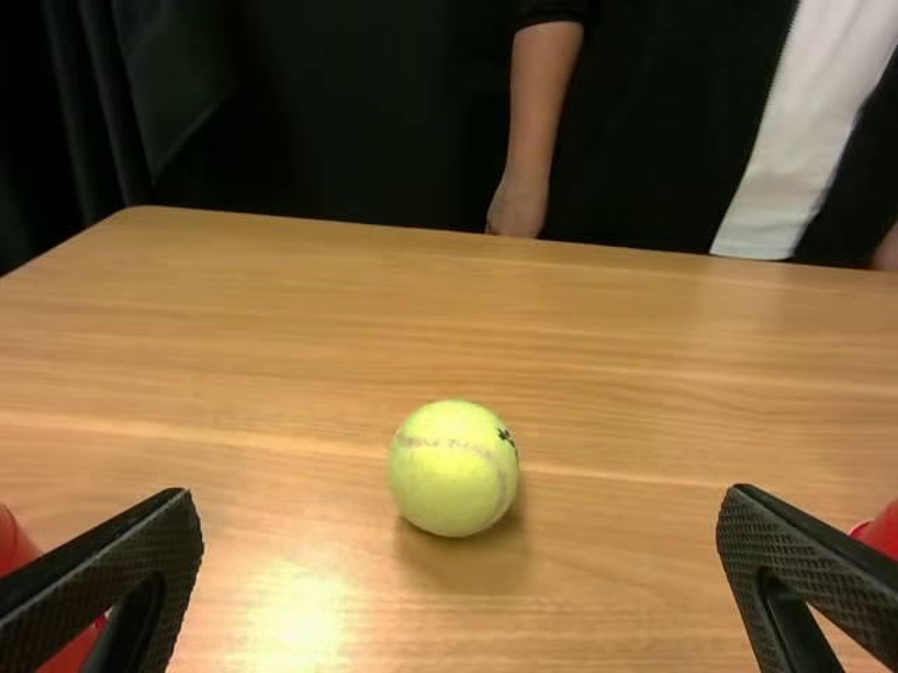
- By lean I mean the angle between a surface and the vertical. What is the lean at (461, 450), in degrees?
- ~63 deg
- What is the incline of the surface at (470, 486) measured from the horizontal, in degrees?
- ~61 deg
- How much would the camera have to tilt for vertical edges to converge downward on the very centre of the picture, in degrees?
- ~58 deg
